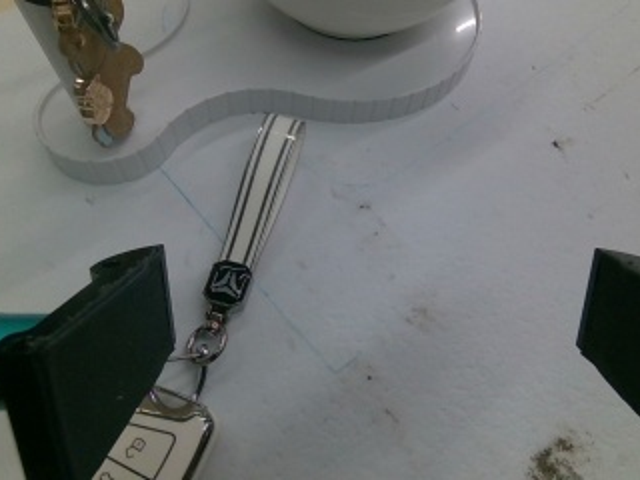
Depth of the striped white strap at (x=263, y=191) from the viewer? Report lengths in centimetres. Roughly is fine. about 18 centimeters
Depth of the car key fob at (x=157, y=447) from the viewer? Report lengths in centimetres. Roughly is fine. about 14 centimeters
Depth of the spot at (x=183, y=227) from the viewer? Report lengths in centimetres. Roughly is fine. about 19 centimeters
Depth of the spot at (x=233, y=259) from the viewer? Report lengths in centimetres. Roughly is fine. about 18 centimeters
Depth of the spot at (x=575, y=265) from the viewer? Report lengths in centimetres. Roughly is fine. about 19 centimeters
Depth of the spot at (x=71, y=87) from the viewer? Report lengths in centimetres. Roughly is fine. about 16 centimeters
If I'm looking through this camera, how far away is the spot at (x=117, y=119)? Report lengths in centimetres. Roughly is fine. about 18 centimeters
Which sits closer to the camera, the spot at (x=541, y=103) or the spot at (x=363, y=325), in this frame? the spot at (x=363, y=325)
